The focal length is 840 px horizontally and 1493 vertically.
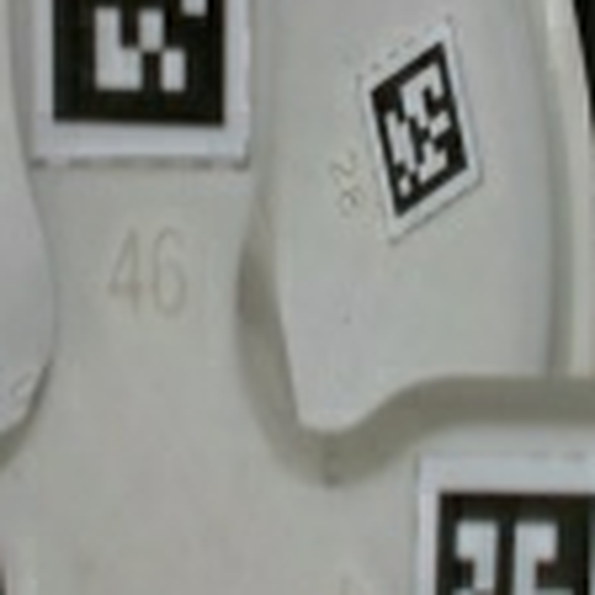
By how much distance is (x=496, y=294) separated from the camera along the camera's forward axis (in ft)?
0.73

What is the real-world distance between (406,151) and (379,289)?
2.2cm

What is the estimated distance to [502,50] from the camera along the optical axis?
21.6 centimetres

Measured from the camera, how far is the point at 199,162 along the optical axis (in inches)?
3.85

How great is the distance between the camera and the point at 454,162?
219mm

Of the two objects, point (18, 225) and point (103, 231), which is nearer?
point (103, 231)

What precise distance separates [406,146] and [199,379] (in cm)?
12.5

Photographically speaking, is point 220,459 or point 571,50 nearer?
point 220,459

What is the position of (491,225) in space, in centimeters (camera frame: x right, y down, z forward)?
(5.1, -1.1, 22.2)

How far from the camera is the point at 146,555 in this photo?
104 mm

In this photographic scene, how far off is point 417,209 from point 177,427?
0.13 m

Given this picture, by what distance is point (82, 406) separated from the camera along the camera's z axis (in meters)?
0.10

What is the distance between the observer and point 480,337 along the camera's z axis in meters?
0.23

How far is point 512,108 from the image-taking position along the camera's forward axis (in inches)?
8.61

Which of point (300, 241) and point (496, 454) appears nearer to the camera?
point (496, 454)

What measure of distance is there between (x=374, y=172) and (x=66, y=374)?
0.13 metres

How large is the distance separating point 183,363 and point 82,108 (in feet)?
0.07

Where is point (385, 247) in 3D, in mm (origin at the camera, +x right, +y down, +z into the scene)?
(23, -7, 220)

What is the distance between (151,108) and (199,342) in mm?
17

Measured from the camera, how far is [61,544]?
10.3 cm

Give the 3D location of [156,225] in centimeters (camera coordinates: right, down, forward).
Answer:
(-1.7, -0.5, 9.8)
